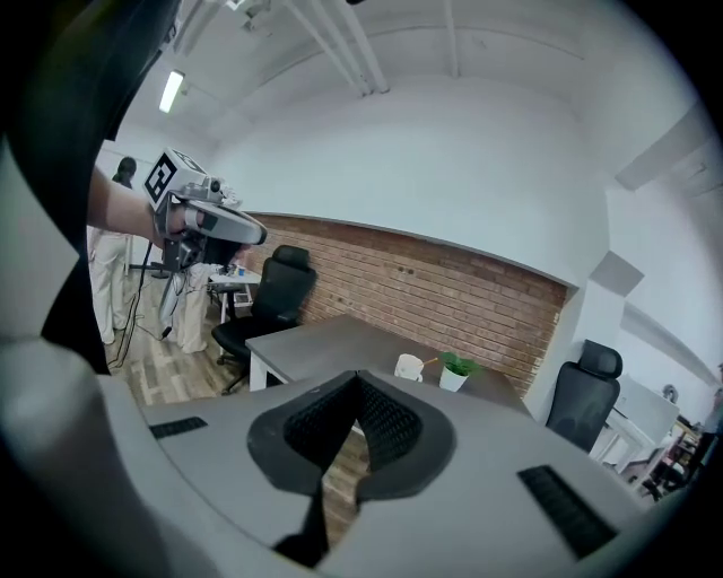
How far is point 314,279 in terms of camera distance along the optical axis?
138.6cm

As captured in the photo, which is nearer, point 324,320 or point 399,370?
point 399,370

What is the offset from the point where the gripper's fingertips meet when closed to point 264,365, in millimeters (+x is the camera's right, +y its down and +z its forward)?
(-340, 220, 432)

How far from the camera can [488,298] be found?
917 mm

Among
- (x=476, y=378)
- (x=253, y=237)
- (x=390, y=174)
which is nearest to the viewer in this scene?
(x=253, y=237)

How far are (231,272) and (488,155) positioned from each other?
2116mm

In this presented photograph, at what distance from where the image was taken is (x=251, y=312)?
1.351 meters

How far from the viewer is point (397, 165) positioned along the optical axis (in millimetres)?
979

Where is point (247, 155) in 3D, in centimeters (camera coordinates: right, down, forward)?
(-149.6, -177.2, 166.3)

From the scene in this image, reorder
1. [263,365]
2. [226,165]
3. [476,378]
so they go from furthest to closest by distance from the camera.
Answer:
1. [226,165]
2. [476,378]
3. [263,365]

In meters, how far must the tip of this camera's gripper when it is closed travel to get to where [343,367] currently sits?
0.572

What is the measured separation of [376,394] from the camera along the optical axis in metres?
0.092

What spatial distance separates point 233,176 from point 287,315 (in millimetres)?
2315

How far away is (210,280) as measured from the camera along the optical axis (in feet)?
3.724

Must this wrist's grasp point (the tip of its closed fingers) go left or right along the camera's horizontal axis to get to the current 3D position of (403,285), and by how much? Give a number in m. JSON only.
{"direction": "right", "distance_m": 0.292}

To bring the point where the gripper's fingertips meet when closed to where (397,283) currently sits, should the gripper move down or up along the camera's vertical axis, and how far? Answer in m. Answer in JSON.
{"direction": "up", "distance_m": 0.089}

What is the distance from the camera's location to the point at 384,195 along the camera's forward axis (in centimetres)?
102.1

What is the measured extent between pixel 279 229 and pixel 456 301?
5.547 ft

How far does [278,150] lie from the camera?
1421 millimetres

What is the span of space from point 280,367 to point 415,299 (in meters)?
0.880

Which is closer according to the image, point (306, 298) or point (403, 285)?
point (403, 285)

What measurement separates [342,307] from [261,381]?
0.790 meters

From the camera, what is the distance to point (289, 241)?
1.527 metres

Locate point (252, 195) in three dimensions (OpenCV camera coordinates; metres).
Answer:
(-1.209, -1.039, 1.574)

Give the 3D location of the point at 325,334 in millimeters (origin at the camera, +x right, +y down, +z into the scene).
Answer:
(-182, 234, 853)

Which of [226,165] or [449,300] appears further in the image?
[226,165]

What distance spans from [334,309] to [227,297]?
0.839 metres
